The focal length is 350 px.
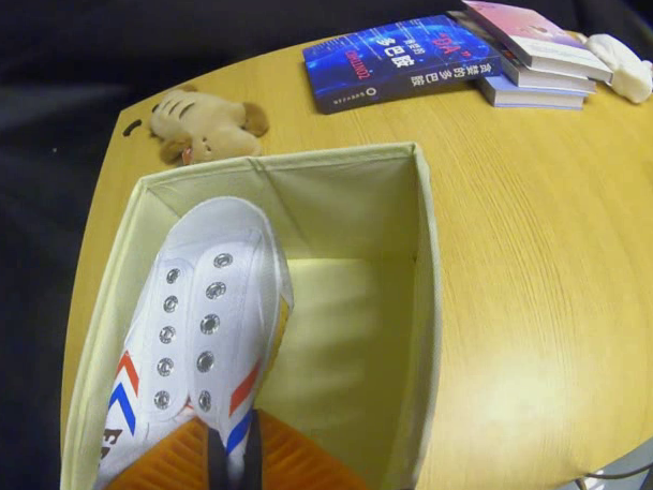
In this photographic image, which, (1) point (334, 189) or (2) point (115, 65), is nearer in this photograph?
(1) point (334, 189)

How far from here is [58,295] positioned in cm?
68.3

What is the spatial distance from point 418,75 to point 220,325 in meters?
0.425

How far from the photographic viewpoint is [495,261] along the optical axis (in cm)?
31.7

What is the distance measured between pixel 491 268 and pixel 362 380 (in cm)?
16.9

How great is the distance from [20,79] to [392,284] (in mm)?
872

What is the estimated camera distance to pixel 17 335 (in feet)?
1.732

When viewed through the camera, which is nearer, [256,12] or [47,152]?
[256,12]

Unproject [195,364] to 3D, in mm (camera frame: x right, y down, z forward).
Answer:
(-51, 56, 128)

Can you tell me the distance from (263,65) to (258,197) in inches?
19.04

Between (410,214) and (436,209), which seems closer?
(410,214)

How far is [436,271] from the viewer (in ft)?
0.511

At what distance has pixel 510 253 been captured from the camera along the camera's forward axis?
12.46 inches

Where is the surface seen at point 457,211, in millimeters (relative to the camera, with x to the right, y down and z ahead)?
(138, -41, 351)

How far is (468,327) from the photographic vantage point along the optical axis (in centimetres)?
29.4

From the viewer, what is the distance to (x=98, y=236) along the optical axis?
47.0 cm

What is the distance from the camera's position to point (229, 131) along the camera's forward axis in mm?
414

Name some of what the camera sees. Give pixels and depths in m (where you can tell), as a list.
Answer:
- blue book [395, 61]: 0.409 m
- wooden table [539, 281]: 0.296 m
- open cream fabric storage box [424, 302]
- small brown plush toy [205, 127]: 0.413 m
- white plush [622, 67]
- white canvas shoe [202, 318]: 0.139 m
